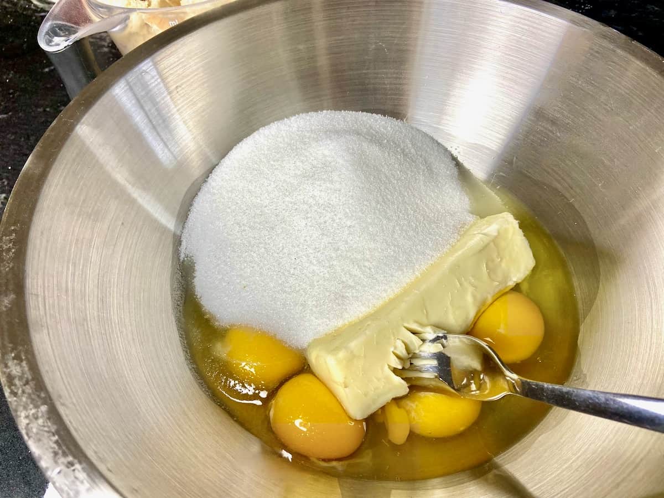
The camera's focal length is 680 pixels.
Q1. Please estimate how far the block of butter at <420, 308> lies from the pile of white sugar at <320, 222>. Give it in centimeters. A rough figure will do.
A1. 6 centimeters

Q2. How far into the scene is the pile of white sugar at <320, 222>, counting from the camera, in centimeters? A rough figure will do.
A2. 30 centimeters

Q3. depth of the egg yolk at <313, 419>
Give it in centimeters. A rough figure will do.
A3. 27 centimeters

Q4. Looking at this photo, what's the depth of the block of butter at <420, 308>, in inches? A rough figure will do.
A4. 11 inches

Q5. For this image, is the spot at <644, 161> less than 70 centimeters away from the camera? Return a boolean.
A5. True

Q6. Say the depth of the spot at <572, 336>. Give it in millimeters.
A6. 303 millimeters

